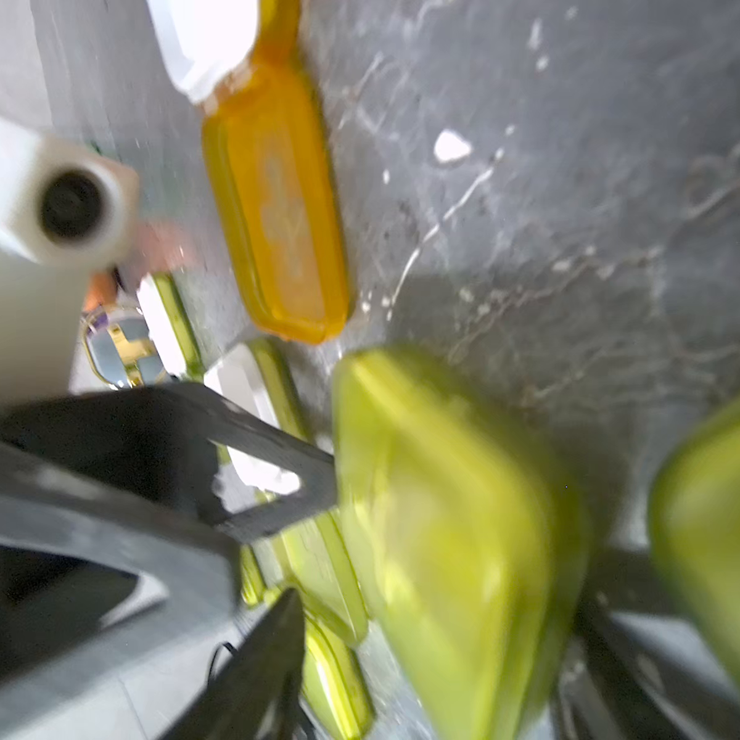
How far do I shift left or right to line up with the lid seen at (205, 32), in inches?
Just about 2.5 inches to the left.
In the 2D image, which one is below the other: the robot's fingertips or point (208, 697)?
Point (208, 697) appears below the robot's fingertips in the 2D image.
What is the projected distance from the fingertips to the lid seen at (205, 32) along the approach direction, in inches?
The lid seen at (205, 32) is 3.0 inches ahead.
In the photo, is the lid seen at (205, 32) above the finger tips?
Yes.
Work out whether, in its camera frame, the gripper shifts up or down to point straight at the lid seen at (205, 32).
The gripper should go up.
